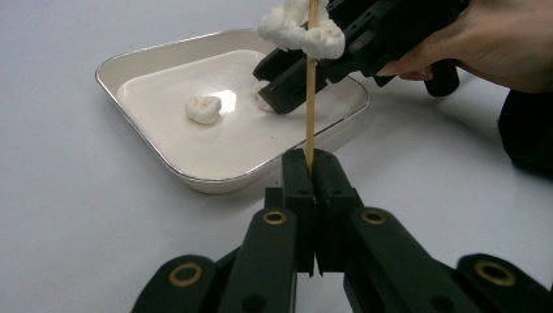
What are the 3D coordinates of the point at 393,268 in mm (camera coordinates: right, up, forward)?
(21, -21, 52)

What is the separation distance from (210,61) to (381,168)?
0.168 meters

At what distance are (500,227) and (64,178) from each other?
0.233 metres

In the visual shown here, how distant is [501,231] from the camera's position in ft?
0.491

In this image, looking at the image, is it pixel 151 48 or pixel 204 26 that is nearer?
pixel 151 48

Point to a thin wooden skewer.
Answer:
[311,84]

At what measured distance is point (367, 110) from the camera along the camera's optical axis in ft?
0.726

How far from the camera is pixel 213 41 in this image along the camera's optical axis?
25.0 centimetres

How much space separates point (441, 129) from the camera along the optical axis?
8.32 inches

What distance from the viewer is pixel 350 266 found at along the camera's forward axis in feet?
0.230

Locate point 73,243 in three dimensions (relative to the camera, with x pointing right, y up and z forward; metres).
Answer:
(-0.089, -0.038, 0.123)

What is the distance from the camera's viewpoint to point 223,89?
0.218 metres

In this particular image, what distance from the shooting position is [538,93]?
18.3cm

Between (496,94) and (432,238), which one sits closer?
(432,238)

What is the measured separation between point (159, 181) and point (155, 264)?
0.152ft

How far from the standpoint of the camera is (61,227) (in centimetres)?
12.8

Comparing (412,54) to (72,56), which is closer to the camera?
(412,54)

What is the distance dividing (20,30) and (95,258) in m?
0.265
